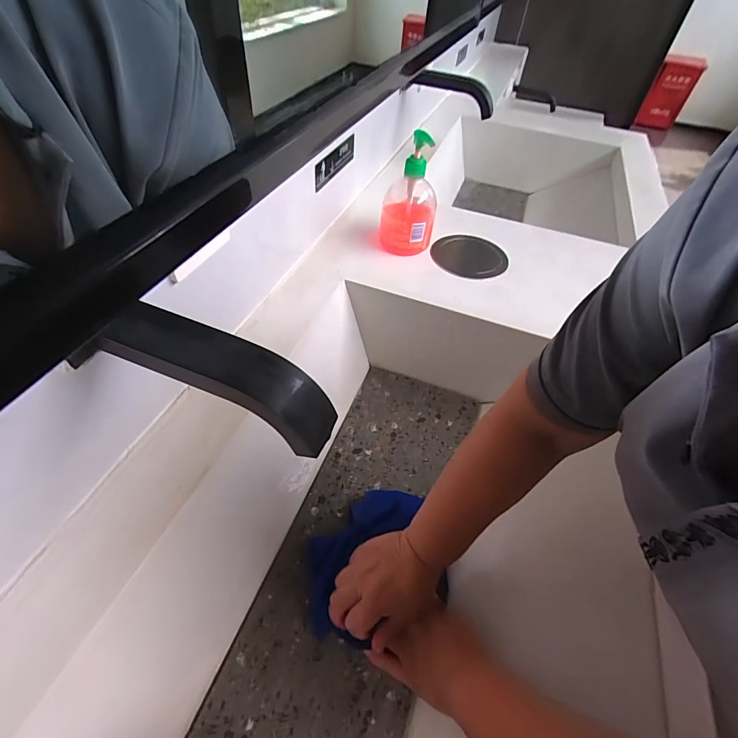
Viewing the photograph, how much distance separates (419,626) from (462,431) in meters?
0.284

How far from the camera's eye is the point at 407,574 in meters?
0.409

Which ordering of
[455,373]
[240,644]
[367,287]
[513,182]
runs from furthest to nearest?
1. [513,182]
2. [455,373]
3. [367,287]
4. [240,644]

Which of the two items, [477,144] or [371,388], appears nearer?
[371,388]

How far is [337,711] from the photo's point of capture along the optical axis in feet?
1.272

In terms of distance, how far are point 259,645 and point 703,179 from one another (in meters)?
0.538

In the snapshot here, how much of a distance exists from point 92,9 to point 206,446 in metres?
0.325

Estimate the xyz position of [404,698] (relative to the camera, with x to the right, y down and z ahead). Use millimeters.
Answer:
(36, 334, 397)

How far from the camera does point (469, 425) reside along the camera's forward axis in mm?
626

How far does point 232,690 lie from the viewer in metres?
0.396

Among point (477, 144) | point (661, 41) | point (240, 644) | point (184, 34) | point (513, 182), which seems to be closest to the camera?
point (184, 34)

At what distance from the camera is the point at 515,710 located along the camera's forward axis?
296 millimetres

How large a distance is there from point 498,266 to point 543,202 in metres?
0.679

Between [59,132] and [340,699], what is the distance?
0.521m

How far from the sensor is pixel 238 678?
0.404 metres

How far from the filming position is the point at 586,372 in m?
0.289

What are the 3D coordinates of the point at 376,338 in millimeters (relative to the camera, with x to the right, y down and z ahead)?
(12, -51, 655)

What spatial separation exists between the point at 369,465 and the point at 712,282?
1.478 ft

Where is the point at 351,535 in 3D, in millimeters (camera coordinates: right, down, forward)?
(-21, 201, 474)

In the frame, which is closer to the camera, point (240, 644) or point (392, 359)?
point (240, 644)

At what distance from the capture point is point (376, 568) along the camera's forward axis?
41.3 cm

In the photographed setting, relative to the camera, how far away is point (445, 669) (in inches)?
14.15
